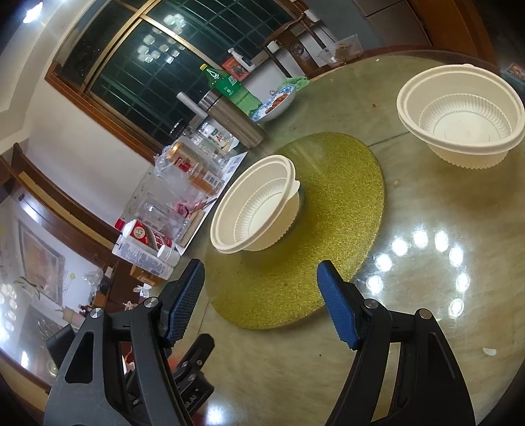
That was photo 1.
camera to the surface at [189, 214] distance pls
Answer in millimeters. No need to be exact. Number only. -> 605
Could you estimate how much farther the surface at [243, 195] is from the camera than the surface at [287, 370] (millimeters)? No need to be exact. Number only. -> 157
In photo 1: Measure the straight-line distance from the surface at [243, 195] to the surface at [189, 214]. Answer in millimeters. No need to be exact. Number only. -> 347
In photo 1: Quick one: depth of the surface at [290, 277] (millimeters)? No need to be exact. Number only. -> 212
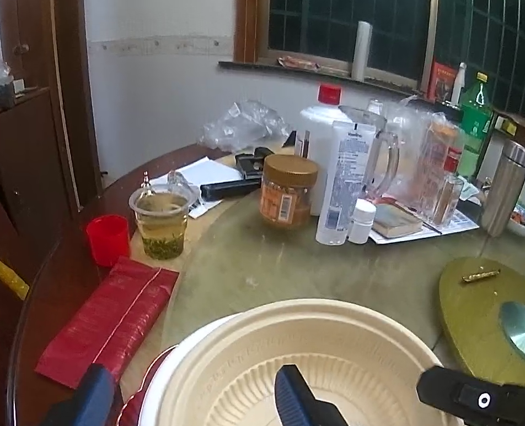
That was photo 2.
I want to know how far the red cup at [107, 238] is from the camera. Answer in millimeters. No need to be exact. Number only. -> 367
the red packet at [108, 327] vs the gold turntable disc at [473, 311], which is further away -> gold turntable disc
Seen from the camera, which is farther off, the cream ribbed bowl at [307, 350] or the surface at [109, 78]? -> surface at [109, 78]
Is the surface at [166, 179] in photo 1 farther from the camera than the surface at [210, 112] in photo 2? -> Nope
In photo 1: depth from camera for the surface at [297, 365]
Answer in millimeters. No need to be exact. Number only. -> 160
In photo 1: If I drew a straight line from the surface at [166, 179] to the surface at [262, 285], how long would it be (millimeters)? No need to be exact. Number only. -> 408
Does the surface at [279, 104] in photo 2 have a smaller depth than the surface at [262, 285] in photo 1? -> Nope
